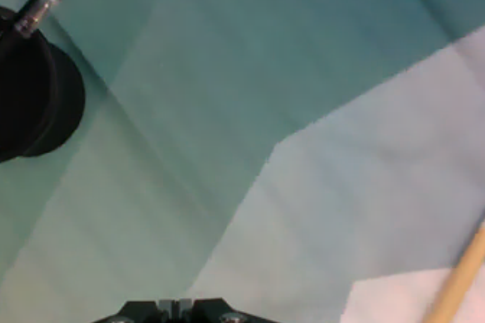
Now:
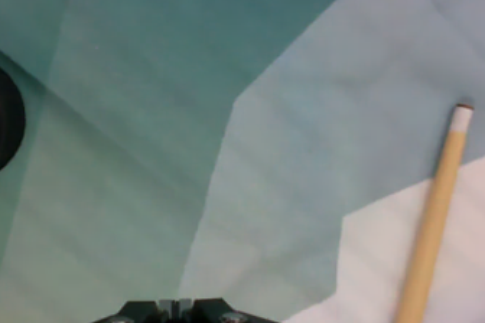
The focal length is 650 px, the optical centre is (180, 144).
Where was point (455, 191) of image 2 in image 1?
[472, 287]
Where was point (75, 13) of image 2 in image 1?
[152, 30]
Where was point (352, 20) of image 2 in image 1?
[409, 98]
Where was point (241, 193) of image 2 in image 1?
[261, 233]
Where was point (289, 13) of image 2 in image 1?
[349, 76]
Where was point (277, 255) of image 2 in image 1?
[281, 301]
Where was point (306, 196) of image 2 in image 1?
[323, 253]
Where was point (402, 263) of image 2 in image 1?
out of view
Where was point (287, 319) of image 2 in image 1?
out of view
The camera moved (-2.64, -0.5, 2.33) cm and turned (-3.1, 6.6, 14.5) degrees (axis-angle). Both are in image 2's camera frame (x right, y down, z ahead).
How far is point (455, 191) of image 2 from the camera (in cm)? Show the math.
Same point in image 1: (472, 287)
Lens distortion: small
With the camera's turn undone = (472, 287) rotated by (3.1, -6.6, -14.5) degrees = (405, 181)
Disparity in x = 405 − 455 = -50 px
Pixels from centre = 405 − 180 = 225 px
Depth = (focal length × move right − pixels from centre × move ahead) ÷ disparity = (650 × (-2.64) − 225 × 2.33) ÷ (-50) = (-1716 − 524.25) ÷ (-50) = -2240.25 ÷ (-50) = 44.8 cm
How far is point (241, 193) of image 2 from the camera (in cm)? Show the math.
Same point in image 1: (261, 233)
Lens distortion: small
With the camera's turn undone = (261, 233) rotated by (3.1, -6.6, -14.5) degrees = (201, 184)
Disparity in x = 201 − 241 = -40 px
Pixels from centre = 201 − 180 = 21 px
Depth = (focal length × move right − pixels from centre × move ahead) ÷ disparity = (650 × (-2.64) − 21 × 2.33) ÷ (-40) = (-1716 − 48.93) ÷ (-40) = -1764.93 ÷ (-40) = 44.1 cm
